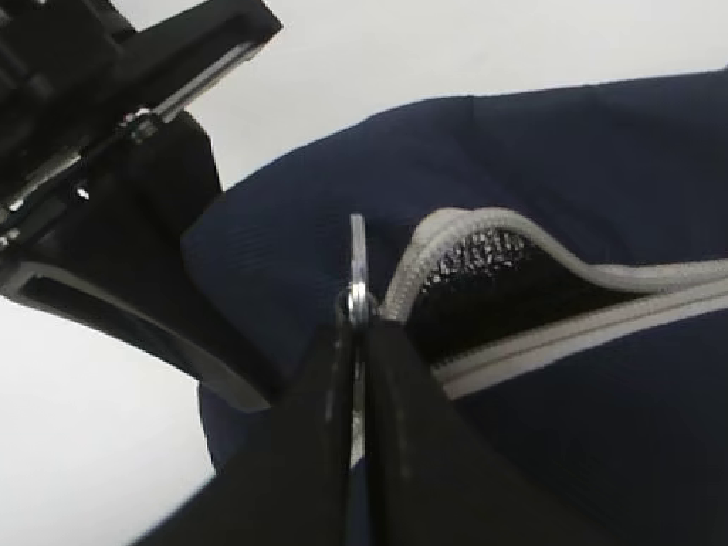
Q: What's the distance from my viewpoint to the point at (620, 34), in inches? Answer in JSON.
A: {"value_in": 17.3}
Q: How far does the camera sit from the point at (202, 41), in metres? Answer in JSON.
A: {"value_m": 0.190}
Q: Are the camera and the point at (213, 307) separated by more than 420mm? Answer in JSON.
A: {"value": false}
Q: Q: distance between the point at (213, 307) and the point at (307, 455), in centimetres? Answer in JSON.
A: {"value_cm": 9.4}
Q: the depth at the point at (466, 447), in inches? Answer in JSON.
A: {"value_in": 3.2}
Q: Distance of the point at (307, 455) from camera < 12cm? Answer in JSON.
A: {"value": true}
